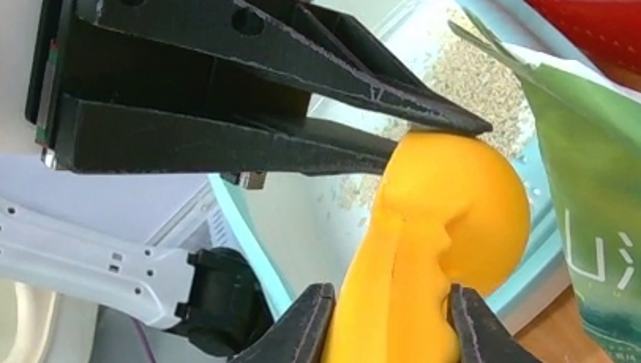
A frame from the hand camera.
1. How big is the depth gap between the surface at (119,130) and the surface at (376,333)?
It's 8.4 centimetres farther away.
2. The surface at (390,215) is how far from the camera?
The camera is 17.1 centimetres from the surface at (390,215).
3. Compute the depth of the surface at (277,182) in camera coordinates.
Maybe 75.3 centimetres.
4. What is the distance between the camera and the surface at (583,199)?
Roughly 29.1 centimetres from the viewpoint.
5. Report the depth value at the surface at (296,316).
That's 12.0 centimetres.
